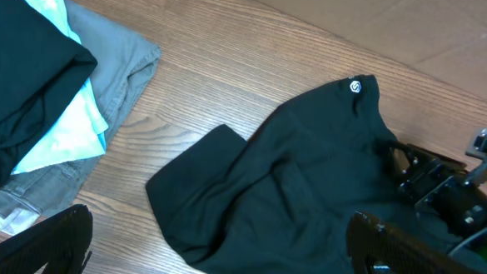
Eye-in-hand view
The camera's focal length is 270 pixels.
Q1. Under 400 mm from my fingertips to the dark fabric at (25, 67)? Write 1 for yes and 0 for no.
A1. 1

